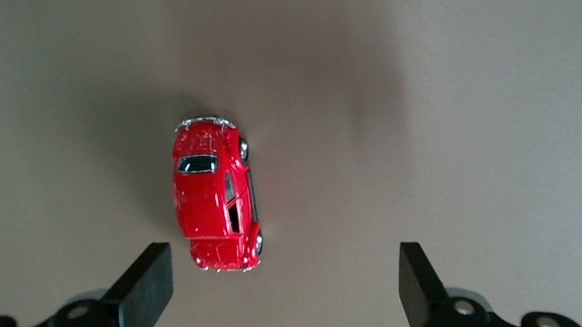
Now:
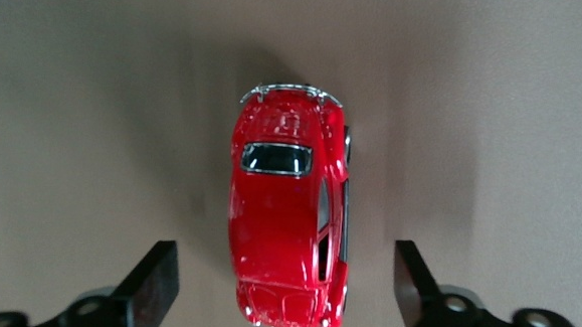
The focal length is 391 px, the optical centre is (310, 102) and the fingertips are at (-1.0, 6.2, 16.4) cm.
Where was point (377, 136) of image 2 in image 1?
[263, 141]
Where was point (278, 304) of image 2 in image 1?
[215, 252]
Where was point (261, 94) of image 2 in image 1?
[187, 125]
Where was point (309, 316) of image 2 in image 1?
[237, 258]
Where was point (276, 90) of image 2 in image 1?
[196, 121]
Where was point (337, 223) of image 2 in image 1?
[243, 197]
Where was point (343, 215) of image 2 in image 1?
[249, 192]
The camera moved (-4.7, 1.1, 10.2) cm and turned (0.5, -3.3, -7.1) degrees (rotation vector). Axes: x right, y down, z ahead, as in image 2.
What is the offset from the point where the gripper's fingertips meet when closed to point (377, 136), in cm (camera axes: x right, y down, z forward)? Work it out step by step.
Same point in image 1: (263, 141)
Lens distortion: small
With the camera's turn undone = (263, 141) rotated by (-0.5, 3.3, 7.1) degrees = (281, 140)
Disparity in x = 281 - 377 = -96 px
Pixels from centre = 281 - 310 = -29 px
Depth = (focal length · move right - pixels from centre · move ahead) / disparity = (391 · (-4.7) - (-29) · 10.2) / (-96) = (-1837.7 - (-295.8)) / (-96) = -1541.9 / (-96) = 16.1 cm
Right of the camera = (x - centre x) · depth / focal length = (377 - 310) · 16.1 / 391 = 2.8 cm
Down from the camera = (y - centre y) · depth / focal length = (136 - 102) · 16.1 / 391 = 1.4 cm
Offset = (right, down, depth) - fingertips = (2.8, 1.4, 16.1) - (-1.0, 6.2, 16.4) = (3.8, -4.8, -0.3) cm
Is that point where the fingertips would close? no
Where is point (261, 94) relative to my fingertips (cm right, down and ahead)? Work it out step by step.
Same point in image 1: (187, 125)
Lens distortion: small
With the camera's turn undone = (187, 125) rotated by (-0.5, 3.3, 7.1) degrees = (209, 114)
Disparity in x = 209 - 261 = -52 px
Pixels from centre = 209 - 310 = -101 px
Depth = (focal length · move right - pixels from centre · move ahead) / disparity = (391 · (-4.7) - (-101) · 10.2) / (-52) = (-1837.7 - (-1030.2)) / (-52) = -807.5 / (-52) = 15.5 cm
Right of the camera = (x - centre x) · depth / focal length = (261 - 310) · 15.5 / 391 = -1.9 cm
Down from the camera = (y - centre y) · depth / focal length = (94 - 102) · 15.5 / 391 = -0.3 cm
Offset = (right, down, depth) - fingertips = (-1.9, -0.3, 15.5) - (-1.0, 6.2, 16.4) = (-0.9, -6.5, -0.9) cm
Is that point where the fingertips would close? no
